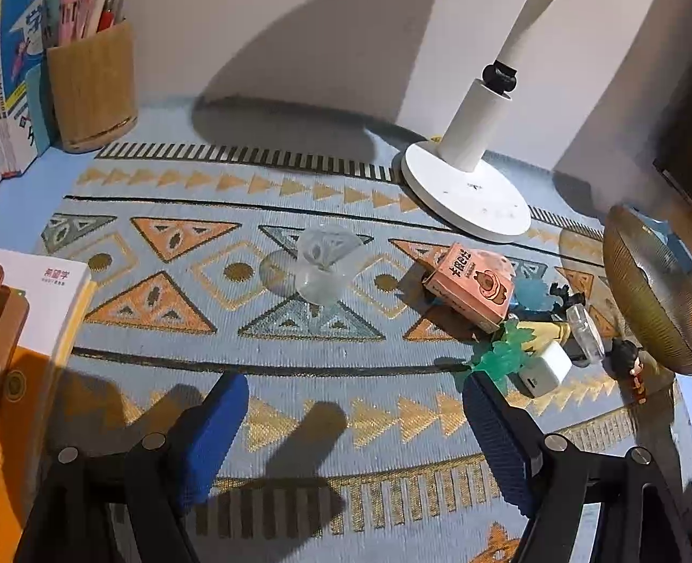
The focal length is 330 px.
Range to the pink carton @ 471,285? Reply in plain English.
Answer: Depth: 8.0 inches.
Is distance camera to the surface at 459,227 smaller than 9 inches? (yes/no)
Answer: No.
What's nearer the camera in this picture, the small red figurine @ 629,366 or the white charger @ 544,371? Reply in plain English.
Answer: Pretty sure it's the white charger.
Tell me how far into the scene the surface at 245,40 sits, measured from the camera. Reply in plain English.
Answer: It's about 10.7 inches away.
